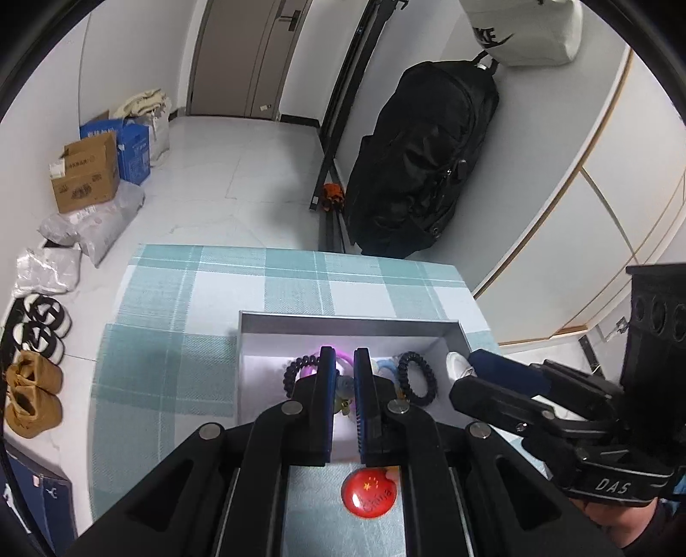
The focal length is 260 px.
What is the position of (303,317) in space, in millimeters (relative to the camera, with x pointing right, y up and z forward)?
(-26, -17, 176)

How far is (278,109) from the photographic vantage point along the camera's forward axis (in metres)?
1.84

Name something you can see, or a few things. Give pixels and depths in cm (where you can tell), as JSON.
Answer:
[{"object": "red badge", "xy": [369, 493], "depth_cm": 15.1}, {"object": "door", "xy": [244, 56]}, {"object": "black bag", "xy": [420, 172], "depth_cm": 40.0}, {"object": "black beaded bracelet", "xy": [295, 371]}]

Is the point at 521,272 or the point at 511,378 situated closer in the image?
the point at 511,378

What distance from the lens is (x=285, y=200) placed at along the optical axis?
112.3 cm

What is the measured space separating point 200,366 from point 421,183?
0.42 metres

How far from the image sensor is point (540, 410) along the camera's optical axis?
80mm

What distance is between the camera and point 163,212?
850 mm

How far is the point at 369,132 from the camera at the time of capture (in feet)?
2.99

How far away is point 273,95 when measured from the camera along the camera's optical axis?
1.73 m

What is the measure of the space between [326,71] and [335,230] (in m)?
1.70

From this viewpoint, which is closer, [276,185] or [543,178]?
[543,178]

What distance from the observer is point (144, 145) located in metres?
0.80

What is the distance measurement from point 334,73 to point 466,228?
6.885ft

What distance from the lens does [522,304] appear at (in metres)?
0.55

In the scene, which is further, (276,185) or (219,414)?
(276,185)

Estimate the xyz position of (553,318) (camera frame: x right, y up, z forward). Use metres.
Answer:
(0.758, -0.096, 0.723)

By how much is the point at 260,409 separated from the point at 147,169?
133.9 centimetres
